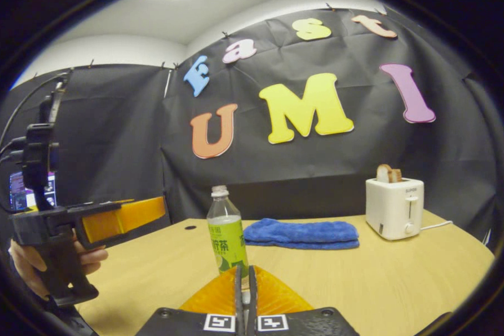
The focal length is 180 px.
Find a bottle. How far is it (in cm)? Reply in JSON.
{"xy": [224, 221], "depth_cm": 27.8}
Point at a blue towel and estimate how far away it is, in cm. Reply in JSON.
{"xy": [320, 235], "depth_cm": 40.9}
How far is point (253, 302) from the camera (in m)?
0.083
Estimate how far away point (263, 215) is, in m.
0.744
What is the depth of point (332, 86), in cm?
54.4
